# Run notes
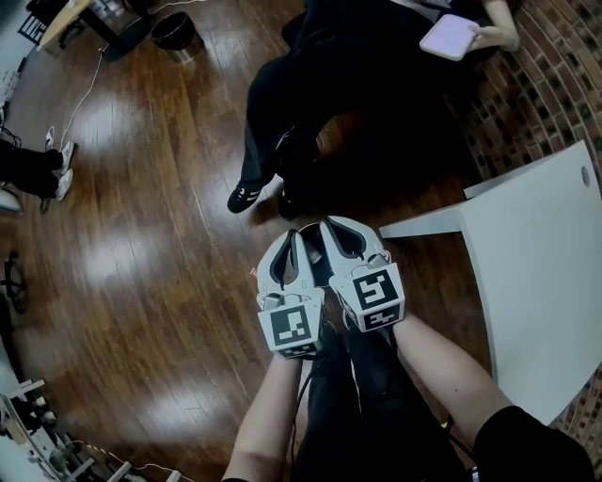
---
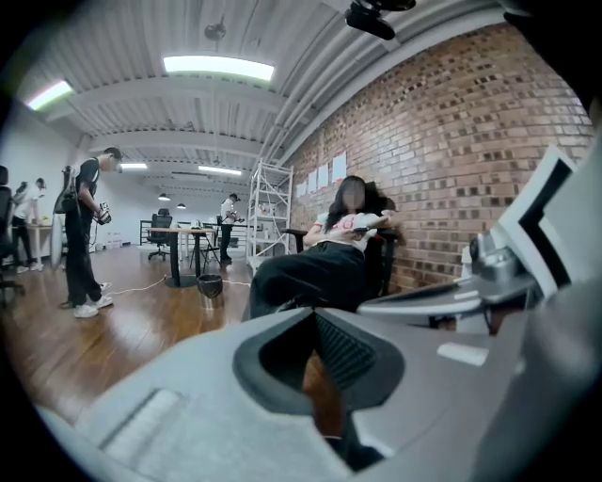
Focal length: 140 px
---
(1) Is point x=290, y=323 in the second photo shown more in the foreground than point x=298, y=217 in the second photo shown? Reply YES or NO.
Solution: YES
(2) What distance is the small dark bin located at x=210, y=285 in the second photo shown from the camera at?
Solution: 1.03 meters
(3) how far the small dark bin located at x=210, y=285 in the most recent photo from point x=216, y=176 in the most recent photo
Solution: 4.12 meters
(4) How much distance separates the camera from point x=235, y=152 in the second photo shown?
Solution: 2.58 meters
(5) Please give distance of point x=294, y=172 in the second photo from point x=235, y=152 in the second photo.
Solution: 1.53 meters
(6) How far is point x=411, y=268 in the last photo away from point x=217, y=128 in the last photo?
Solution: 3.65 meters
